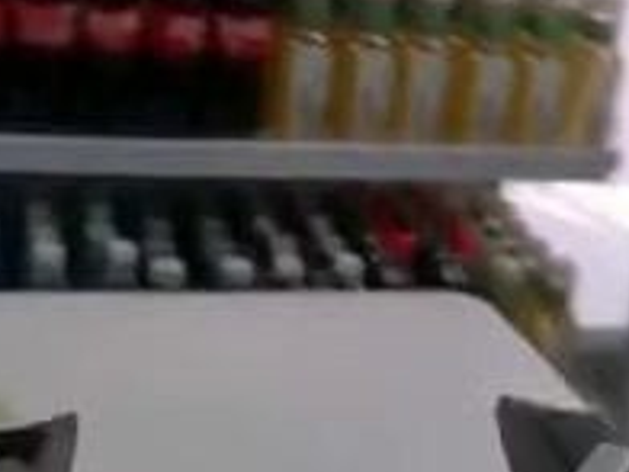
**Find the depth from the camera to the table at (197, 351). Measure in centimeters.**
57.8 centimeters.

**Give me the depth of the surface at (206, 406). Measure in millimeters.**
530 millimeters.

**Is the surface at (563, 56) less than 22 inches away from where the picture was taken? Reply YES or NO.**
NO.

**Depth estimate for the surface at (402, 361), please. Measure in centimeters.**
61.0 centimeters.

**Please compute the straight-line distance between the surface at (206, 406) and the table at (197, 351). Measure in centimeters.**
5.4 centimeters.

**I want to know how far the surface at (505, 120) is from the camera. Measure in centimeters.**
104.9 centimeters.

